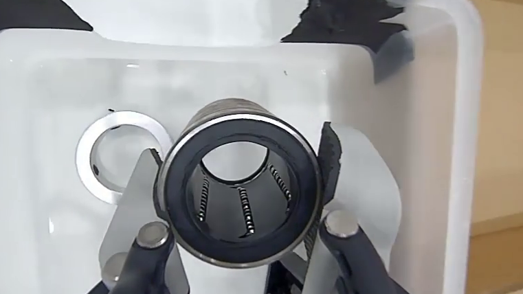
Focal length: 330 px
| grip width for the linear bearing seen at (247, 252) | 0.052 m. |
| viewer distance to the linear bearing seen at (247, 252) | 0.108 m. |
